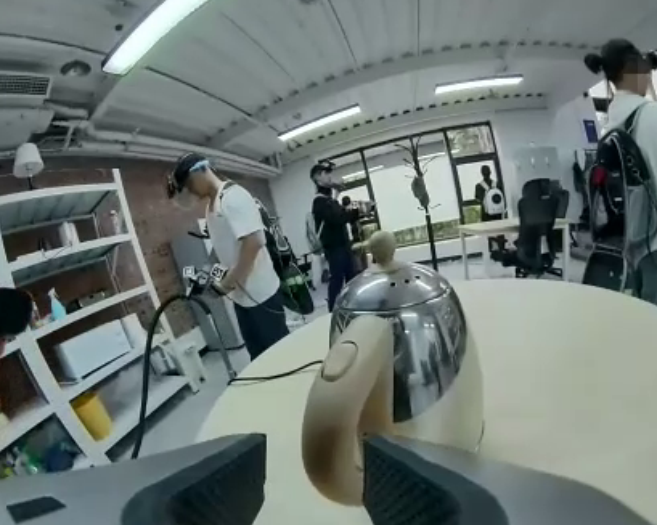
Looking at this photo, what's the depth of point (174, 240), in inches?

Approximately 104.5 in

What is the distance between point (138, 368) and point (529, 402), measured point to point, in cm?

Approximately 285.5 cm

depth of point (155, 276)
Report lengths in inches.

Approximately 95.5 in

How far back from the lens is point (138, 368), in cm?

Approximately 187.8 cm

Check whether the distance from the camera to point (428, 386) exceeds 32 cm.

No

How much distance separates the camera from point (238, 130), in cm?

Approximately 342.3 cm

